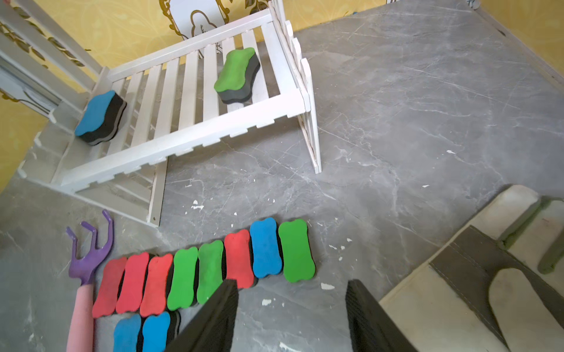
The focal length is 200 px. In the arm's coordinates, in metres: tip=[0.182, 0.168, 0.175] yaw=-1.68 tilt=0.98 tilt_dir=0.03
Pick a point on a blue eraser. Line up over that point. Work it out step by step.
Blue eraser: pixel (267, 260)
Spot straight below the gripper: (317, 293)
Gap right in the picture ~ -0.060 m
Gap up in the picture ~ 0.034 m
Picture right, in the arm's axes = (cos(yaw), sin(yaw)) = (cos(-1.68), sin(-1.68)) = (-0.109, -0.994)
Picture up, in the arm's axes = (-sin(yaw), cos(yaw)) = (0.994, -0.109)
Move = gap right * picture right + gap up * picture up = -0.060 * (-0.109, -0.994) + 0.034 * (0.994, -0.109) = (0.040, 0.056) m
New position = tip + move = (0.182, 0.168) + (0.040, 0.056) = (0.222, 0.224) m
Length of the move = sqrt(0.040**2 + 0.056**2) = 0.069 m
Already lined up (within 0.02 m)? 0.069 >= 0.02, so no
